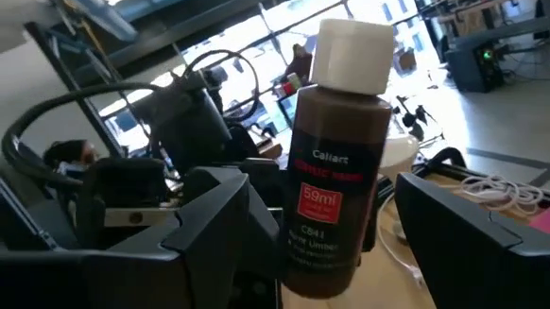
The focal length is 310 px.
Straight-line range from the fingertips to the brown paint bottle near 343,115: 1.1 inches.
